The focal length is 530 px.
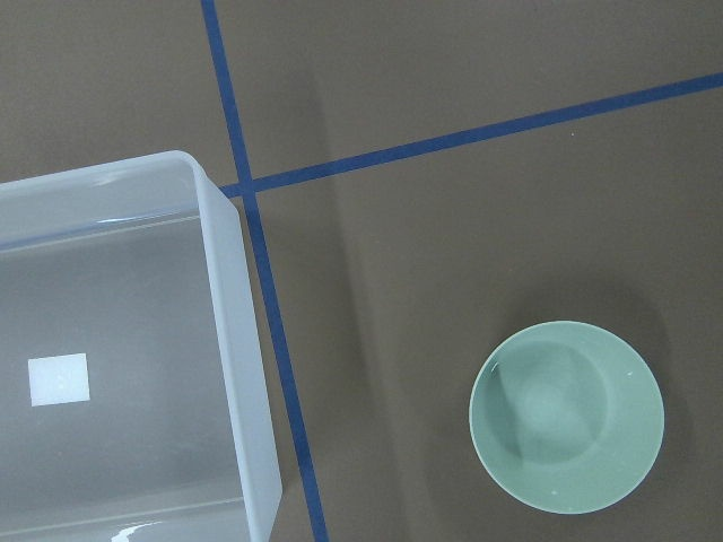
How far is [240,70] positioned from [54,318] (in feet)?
0.753

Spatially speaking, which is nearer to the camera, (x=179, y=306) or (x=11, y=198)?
(x=11, y=198)

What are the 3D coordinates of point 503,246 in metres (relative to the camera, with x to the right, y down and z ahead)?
(0.102, -0.020, 0.379)

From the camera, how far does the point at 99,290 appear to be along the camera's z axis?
387 mm

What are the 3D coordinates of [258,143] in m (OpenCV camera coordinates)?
(-0.077, -0.096, 0.389)

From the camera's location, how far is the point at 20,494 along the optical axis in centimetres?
38.2

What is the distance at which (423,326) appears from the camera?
37.8 cm

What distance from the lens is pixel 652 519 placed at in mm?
366

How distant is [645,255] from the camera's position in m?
0.375

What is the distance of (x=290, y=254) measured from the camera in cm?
38.4

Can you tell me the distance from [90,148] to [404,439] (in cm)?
31.7

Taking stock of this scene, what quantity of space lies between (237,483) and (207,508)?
1.07 inches

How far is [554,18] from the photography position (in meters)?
0.385

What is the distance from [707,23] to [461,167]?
20.9 centimetres

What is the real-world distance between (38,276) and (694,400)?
48.3 cm

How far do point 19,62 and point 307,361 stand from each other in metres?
0.317

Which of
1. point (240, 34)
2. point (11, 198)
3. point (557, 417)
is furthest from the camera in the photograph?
point (240, 34)

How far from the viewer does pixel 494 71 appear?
385mm

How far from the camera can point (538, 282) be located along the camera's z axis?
1.237 feet

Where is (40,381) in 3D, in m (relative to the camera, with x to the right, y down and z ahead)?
(-0.236, 0.079, 0.384)

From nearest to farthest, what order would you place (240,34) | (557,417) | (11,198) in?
(11,198), (557,417), (240,34)

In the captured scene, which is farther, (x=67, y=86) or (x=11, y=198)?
(x=67, y=86)

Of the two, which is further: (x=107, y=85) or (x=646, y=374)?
(x=107, y=85)
